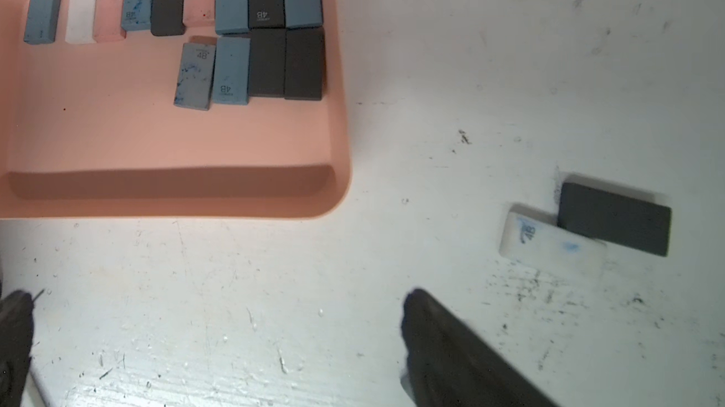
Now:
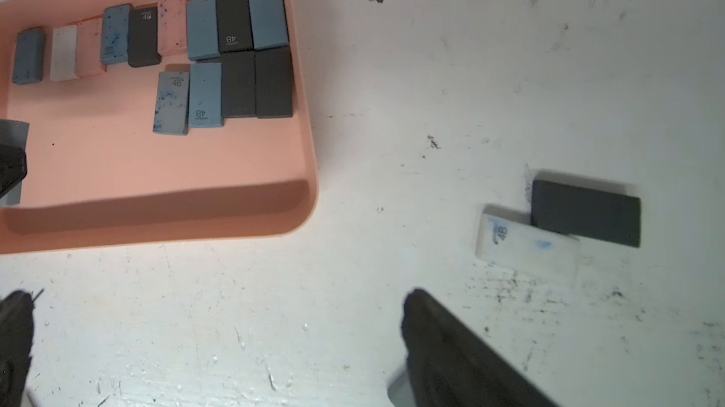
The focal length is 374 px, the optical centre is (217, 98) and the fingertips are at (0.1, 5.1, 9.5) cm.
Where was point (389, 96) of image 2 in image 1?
[423, 87]
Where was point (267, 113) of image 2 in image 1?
[295, 94]
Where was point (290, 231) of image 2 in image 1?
[311, 216]
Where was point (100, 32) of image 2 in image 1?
out of view
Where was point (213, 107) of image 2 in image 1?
[239, 84]
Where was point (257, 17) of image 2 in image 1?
out of view
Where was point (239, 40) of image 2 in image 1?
[271, 16]
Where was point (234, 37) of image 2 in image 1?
[266, 13]
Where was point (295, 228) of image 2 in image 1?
[316, 213]
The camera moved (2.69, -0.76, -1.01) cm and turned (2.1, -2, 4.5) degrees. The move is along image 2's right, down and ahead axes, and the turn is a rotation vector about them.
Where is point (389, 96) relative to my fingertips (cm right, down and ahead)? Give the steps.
Match in image 1: (423, 87)
Lens distortion: small
Corrected for the turn = (423, 87) rotated by (-2.1, 2, -4.5) degrees = (439, 84)
Shift in x = 439 − 389 = 50 px
Pixels from centre = 439 − 217 = 222 px
Depth = (focal length × move right − pixels from centre × move ahead) ÷ shift = (374 × 2.69 − 222 × (-1.01)) ÷ 50 = (1006.06 − (-224.22)) ÷ 50 = 1230.28 ÷ 50 = 24.6 cm
Right of the camera = (x − centre x) × depth ÷ focal length = (389 − 217) × 24.6 ÷ 374 = 11.3 cm
Down from the camera = (y − centre y) × depth ÷ focal length = (96 − 98) × 24.6 ÷ 374 = -0.1 cm
From the fingertips = (right, down, depth) − fingertips = (11.3, -0.1, 24.6) − (0.1, 5.1, 9.5) = (11.2, -5.2, 15.1) cm
Between the fingers? no
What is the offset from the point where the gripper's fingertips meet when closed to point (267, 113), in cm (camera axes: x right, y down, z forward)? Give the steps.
Match in image 1: (295, 94)
Lens distortion: small
Corrected for the turn = (295, 94) rotated by (-2.1, 2, -4.5) degrees = (309, 101)
Shift in x = 309 − 267 = 42 px
Pixels from centre = 309 − 217 = 92 px
Depth = (focal length × move right − pixels from centre × move ahead) ÷ shift = (374 × 2.69 − 92 × (-1.01)) ÷ 42 = (1006.06 − (-92.92)) ÷ 42 = 1098.98 ÷ 42 = 26.2 cm
Right of the camera = (x − centre x) × depth ÷ focal length = (267 − 217) × 26.2 ÷ 374 = 3.5 cm
Down from the camera = (y − centre y) × depth ÷ focal length = (113 − 98) × 26.2 ÷ 374 = 1.1 cm
From the fingertips = (right, down, depth) − fingertips = (3.5, 1.1, 26.2) − (0.1, 5.1, 9.5) = (3.4, -4.0, 16.7) cm
Between the fingers? no
